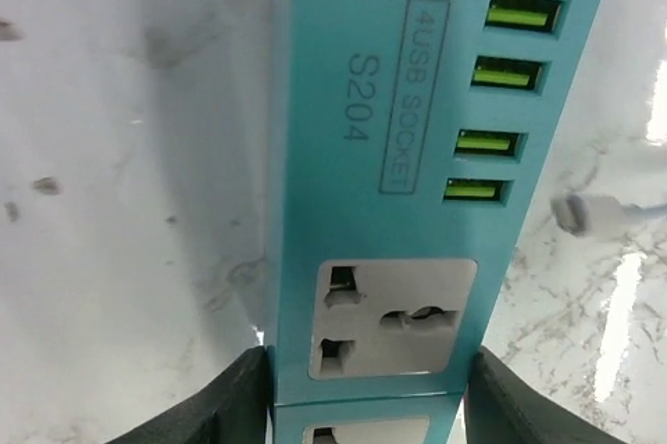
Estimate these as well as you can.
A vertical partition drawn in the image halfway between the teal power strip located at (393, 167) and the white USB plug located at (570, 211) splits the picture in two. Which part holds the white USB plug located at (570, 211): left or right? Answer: Right.
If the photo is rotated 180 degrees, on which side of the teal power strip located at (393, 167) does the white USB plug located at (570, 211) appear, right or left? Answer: Left.
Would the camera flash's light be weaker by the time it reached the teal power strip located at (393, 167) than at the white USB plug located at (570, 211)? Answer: No.
